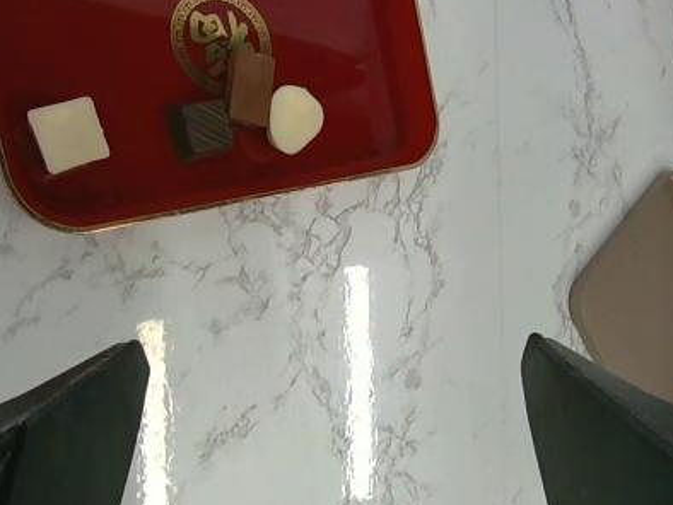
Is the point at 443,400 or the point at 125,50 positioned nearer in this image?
the point at 125,50

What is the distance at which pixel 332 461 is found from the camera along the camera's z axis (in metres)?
0.37

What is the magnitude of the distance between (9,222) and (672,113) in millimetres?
530

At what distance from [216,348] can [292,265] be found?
0.06 m

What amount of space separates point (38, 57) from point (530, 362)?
25.5 centimetres

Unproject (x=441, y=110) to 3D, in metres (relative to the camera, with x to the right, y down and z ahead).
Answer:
(0.067, -0.090, 0.428)

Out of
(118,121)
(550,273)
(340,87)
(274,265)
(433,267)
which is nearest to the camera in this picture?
(118,121)

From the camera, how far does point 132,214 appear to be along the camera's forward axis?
30.5 centimetres

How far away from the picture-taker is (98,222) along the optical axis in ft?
0.95

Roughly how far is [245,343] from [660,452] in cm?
28.0

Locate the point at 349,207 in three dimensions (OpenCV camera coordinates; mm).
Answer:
(7, -26, 386)

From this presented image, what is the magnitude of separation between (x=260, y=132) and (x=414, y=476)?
0.23 meters

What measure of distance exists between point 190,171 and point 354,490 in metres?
0.20

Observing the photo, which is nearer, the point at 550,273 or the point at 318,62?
the point at 318,62

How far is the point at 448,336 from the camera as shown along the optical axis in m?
0.42

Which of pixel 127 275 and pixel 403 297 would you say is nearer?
pixel 127 275

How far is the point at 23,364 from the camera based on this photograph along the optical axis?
28.8cm

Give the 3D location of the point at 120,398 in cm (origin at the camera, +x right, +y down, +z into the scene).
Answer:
(-4.3, 2.9, 13.1)

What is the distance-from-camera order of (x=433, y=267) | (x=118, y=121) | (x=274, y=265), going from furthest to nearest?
(x=433, y=267) > (x=274, y=265) > (x=118, y=121)

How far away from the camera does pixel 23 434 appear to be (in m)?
0.09

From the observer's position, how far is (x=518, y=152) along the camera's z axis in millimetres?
467

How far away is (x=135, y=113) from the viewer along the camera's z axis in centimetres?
31.8

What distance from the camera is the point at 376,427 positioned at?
0.39m
